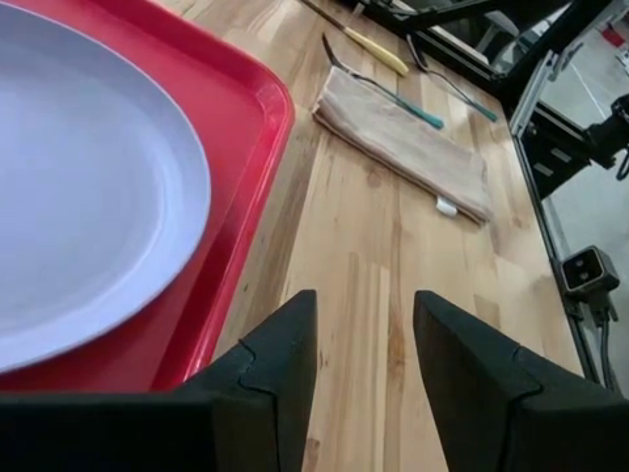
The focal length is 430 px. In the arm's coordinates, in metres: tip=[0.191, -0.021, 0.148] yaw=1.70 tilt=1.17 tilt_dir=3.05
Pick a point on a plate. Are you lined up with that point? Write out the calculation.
Plate: at (60, 178)
Going straight down, the gripper lands: below the image
Gap right in the image ~ -0.128 m
Gap up in the image ~ 0.143 m
Image right, in the arm's axes = (cos(yaw), sin(yaw)) = (cos(1.70), sin(1.70)) = (-0.129, 0.992)
Image up, in the arm's axes = (-sin(yaw), cos(yaw)) = (-0.992, -0.129)
Move = gap right * image right + gap up * image up = -0.128 * (-0.129, 0.992) + 0.143 * (-0.992, -0.129) = (-0.125, -0.145) m
Target = tip + move = (0.191, -0.021) + (-0.125, -0.145) = (0.066, -0.166) m
Length of the move = sqrt((-0.125)**2 + (-0.145)**2) = 0.191 m
Lined up (within 0.02 m)? 0.191 >= 0.02, so no
